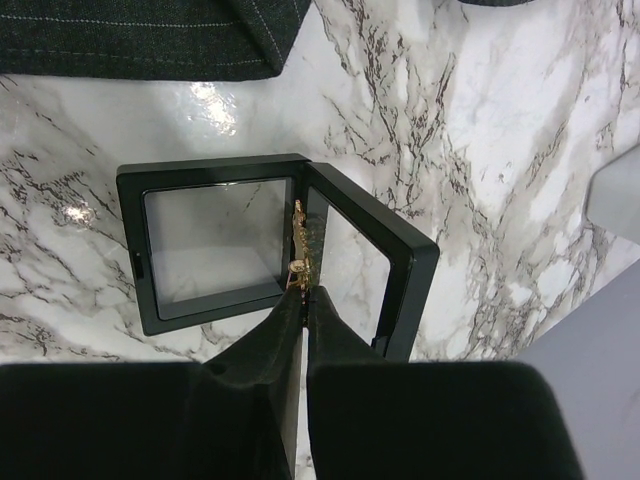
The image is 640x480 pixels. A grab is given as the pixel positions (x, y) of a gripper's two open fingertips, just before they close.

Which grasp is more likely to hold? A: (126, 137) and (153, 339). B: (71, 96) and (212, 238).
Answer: A

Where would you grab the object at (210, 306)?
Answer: [[94, 260], [180, 247]]

